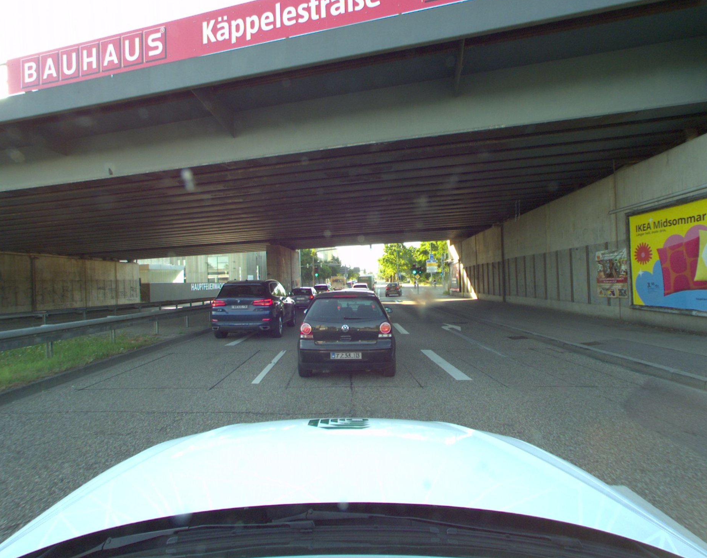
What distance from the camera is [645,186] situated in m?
10.6

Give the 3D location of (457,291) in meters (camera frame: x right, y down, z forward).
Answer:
(9.05, 1.10, 33.14)

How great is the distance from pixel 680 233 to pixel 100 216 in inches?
846

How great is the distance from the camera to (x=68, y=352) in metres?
7.63

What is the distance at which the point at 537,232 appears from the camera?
17.2m

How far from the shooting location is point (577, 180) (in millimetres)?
14417

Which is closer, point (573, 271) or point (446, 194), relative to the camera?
point (573, 271)

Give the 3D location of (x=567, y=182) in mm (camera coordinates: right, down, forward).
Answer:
(8092, -3653, 14575)

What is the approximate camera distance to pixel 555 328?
1057 cm

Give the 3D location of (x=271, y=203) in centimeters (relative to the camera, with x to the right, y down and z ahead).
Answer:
(-356, -319, 1563)

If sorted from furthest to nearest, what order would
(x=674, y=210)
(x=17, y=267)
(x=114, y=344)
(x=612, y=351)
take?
(x=17, y=267) > (x=674, y=210) > (x=114, y=344) > (x=612, y=351)

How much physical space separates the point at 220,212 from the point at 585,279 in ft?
49.8

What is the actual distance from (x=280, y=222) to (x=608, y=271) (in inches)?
602

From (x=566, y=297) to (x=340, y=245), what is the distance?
23653mm

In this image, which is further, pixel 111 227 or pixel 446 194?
pixel 111 227

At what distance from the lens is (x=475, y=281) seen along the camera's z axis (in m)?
27.5

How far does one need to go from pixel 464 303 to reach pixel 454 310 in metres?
4.12

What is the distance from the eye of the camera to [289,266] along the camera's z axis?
33.1m

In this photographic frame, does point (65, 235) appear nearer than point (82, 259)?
Yes

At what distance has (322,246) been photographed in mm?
35734

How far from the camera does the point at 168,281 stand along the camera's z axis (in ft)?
161

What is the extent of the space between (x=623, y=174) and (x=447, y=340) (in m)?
7.30

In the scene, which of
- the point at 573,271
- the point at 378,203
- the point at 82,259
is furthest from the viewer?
the point at 82,259
